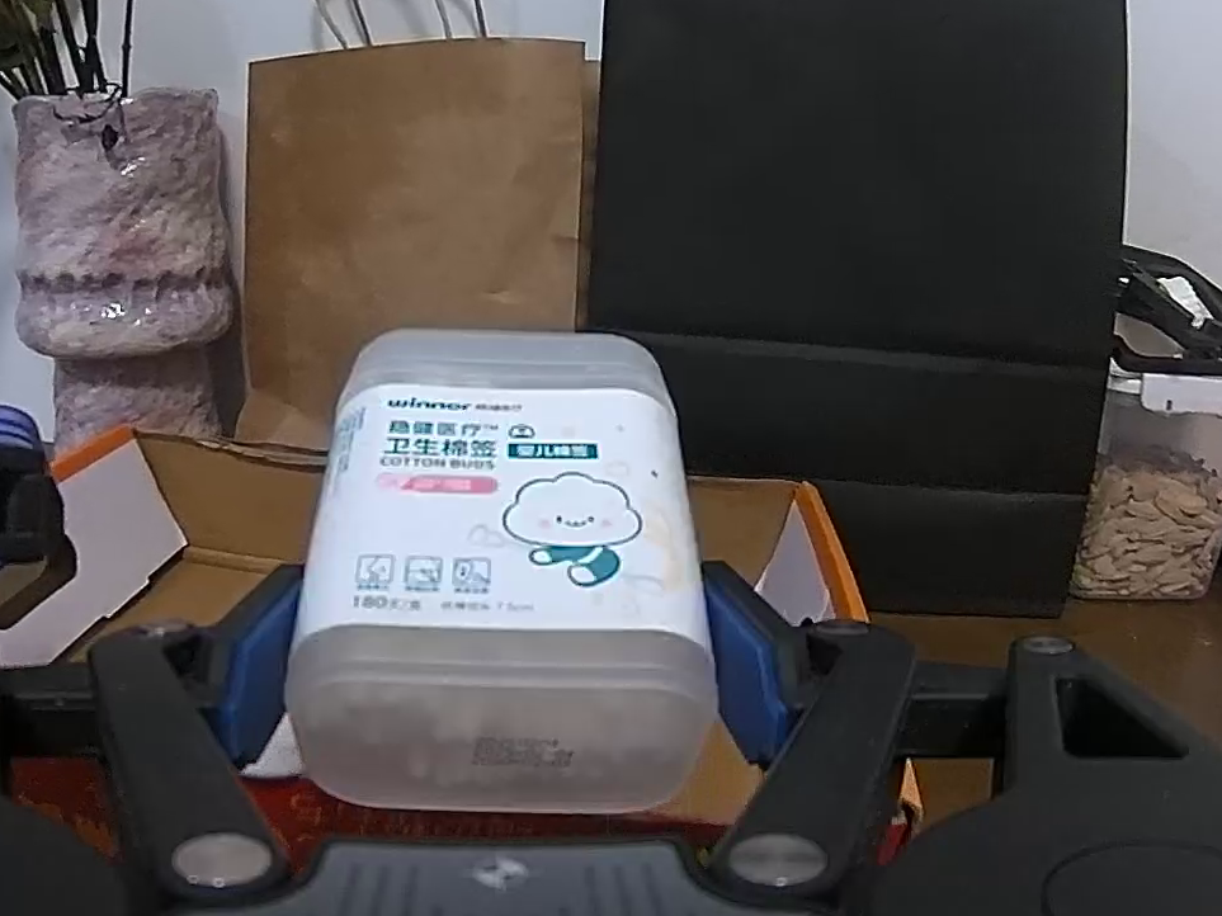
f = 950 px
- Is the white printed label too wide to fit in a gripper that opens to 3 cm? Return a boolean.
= True
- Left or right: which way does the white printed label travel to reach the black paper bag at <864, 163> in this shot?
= right
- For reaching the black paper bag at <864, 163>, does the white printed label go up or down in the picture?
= up
